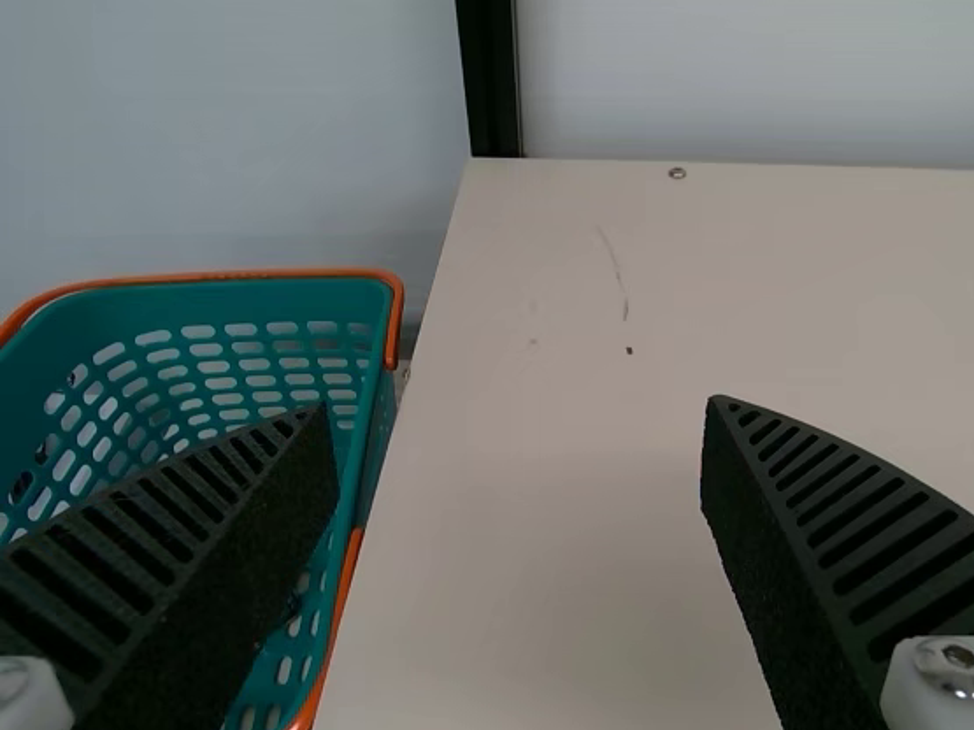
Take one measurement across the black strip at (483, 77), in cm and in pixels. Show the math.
True size: about 4.0 cm
Endpoints: (464, 79), (516, 76)
Size in the image = sqrt((516 - 464)^2 + (79 - 76)^2) = 52 px
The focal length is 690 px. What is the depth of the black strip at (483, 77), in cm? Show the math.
Distance from the camera = focal length * true size / size in the image = 690 * 4.0 / 52 = 53.1 cm
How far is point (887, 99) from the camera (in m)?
0.559
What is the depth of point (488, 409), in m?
0.383
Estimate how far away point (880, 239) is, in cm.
48.8
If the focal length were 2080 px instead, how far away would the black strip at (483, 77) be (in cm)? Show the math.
Distance from the camera = focal length * true size / size in the image = 2080 * 4.0 / 52 = 160.0 cm
